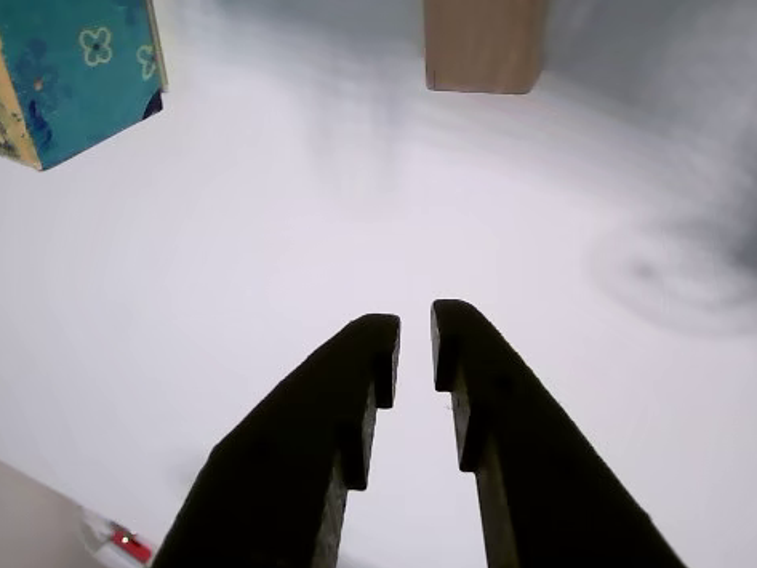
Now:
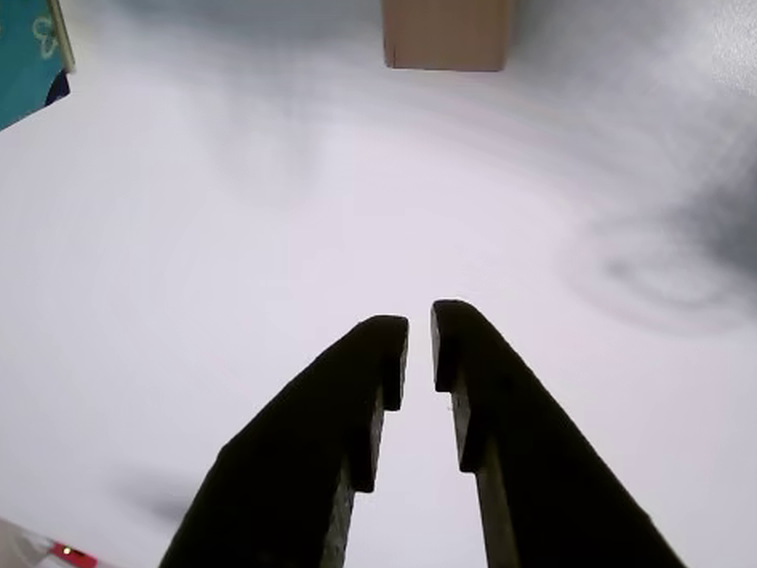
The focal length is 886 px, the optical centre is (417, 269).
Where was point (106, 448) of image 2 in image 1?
[186, 454]
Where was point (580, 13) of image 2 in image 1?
[609, 44]
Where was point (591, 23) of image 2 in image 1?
[620, 53]
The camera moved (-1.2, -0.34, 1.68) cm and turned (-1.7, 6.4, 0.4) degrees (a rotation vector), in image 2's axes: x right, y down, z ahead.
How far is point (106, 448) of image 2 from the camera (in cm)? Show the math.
In image 1: (186, 454)
Lens distortion: too large to triangulate
Estimated depth ~ 34.3 cm
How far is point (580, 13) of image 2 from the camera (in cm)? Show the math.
In image 1: (609, 44)
Lens distortion: too large to triangulate
Estimated depth ~ 17.0 cm
